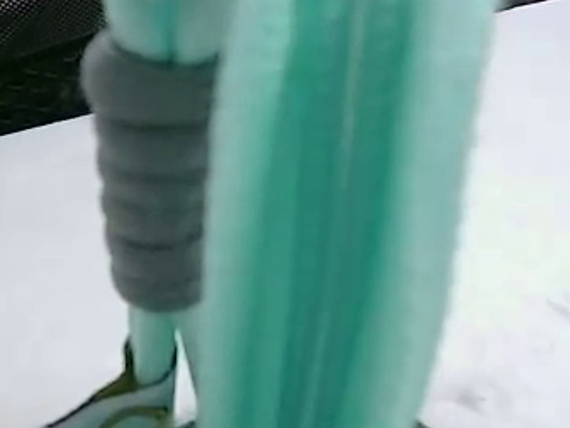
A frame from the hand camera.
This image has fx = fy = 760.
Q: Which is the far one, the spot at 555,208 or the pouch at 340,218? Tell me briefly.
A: Probably the spot at 555,208.
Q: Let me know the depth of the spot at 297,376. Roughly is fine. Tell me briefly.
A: It's about 0.10 m away.
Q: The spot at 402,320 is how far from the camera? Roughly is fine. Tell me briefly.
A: 0.10 m or so.
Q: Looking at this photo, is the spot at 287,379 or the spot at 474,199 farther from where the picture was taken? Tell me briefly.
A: The spot at 474,199 is further away.
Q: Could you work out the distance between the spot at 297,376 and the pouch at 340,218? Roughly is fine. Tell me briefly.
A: ~0.02 m
